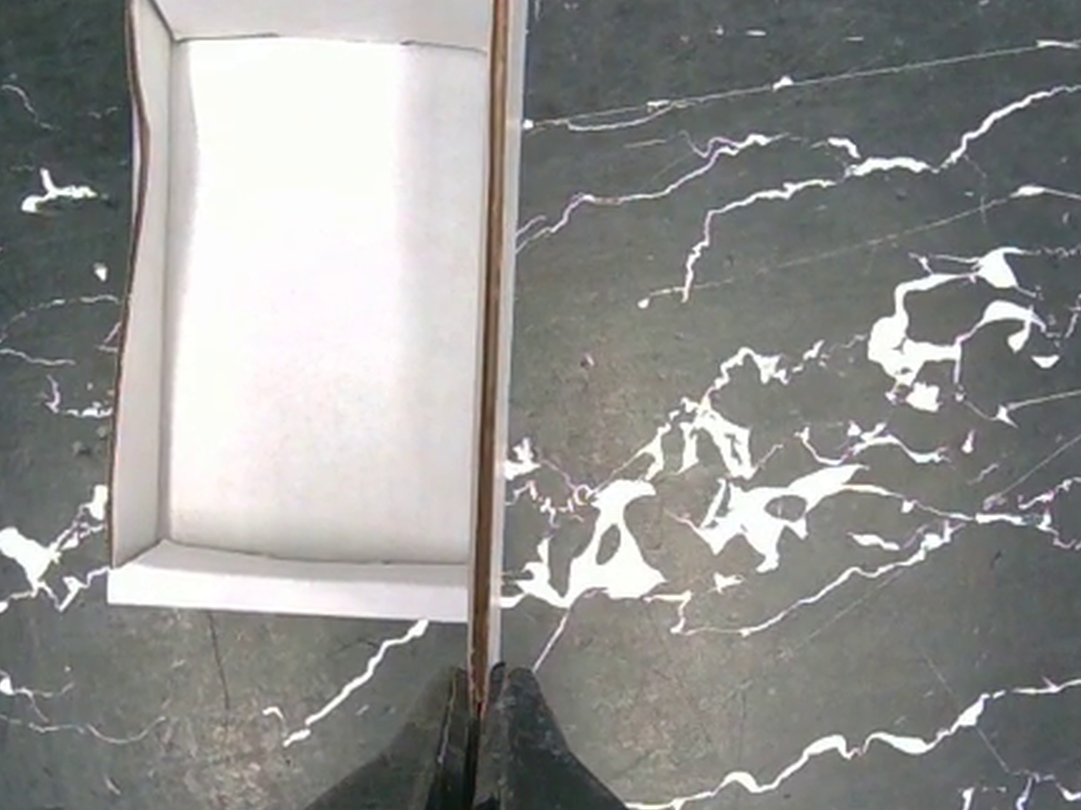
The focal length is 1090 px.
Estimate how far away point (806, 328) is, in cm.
25.2
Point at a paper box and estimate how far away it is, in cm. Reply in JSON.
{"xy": [314, 326], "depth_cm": 24.4}
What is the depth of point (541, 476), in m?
0.252
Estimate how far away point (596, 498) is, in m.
0.253
